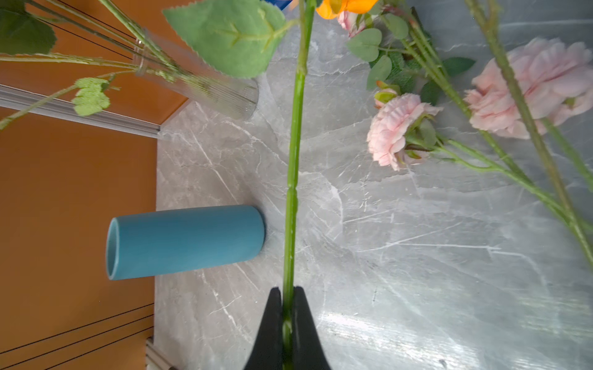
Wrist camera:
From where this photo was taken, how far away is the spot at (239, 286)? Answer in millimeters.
430 millimeters

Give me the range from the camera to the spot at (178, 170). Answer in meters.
0.663 meters

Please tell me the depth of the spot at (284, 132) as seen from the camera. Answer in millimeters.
380 millimeters

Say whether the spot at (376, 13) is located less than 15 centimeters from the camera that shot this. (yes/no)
no

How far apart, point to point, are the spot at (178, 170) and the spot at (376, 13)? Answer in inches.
25.0 inches

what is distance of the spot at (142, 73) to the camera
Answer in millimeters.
322 millimeters

